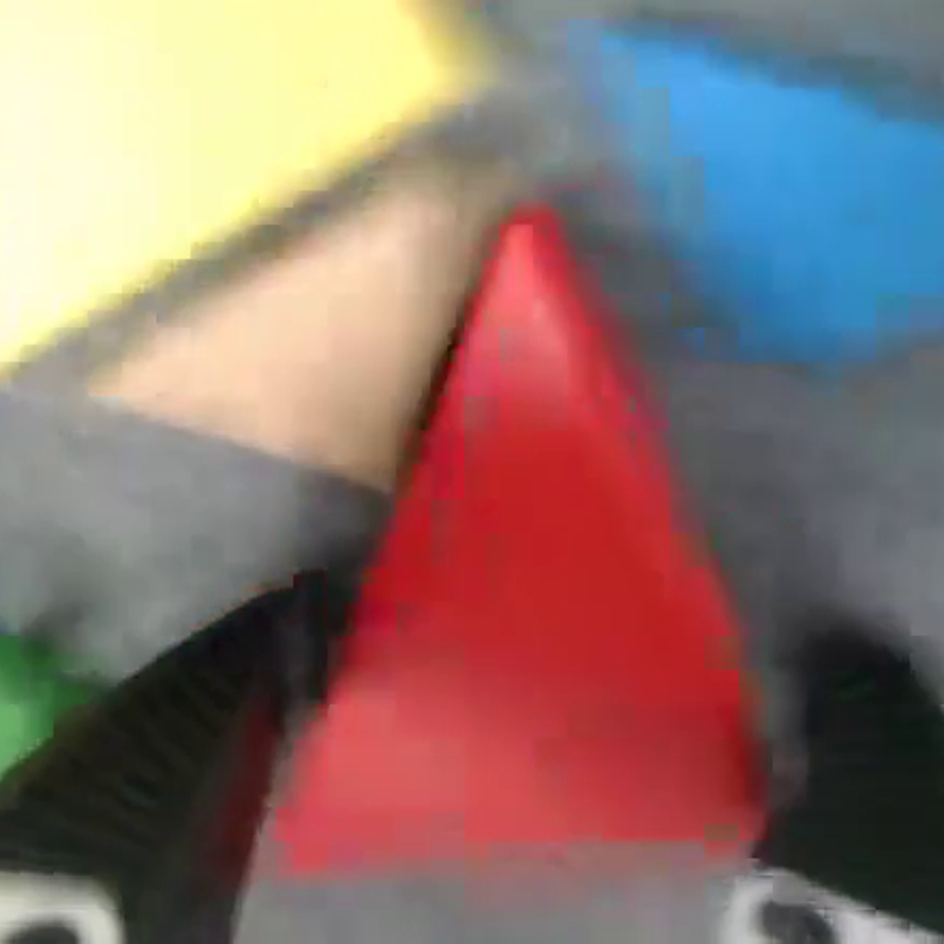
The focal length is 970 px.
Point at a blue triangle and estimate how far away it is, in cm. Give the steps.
Location: (844, 225)
Endpoints: (750, 354), (830, 79)
Span in pixels = √((830 - 750)² + (354 - 79)²) = 286 px
Real span ≈ 2.5 cm
Distance from the camera = focal length · real span / span in pixels = 970 · 2.5 / 286 = 8.5 cm
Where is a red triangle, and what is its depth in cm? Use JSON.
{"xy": [544, 688], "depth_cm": 10.0}
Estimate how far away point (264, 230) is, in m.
0.092
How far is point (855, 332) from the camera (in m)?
0.086
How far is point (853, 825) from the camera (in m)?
0.081
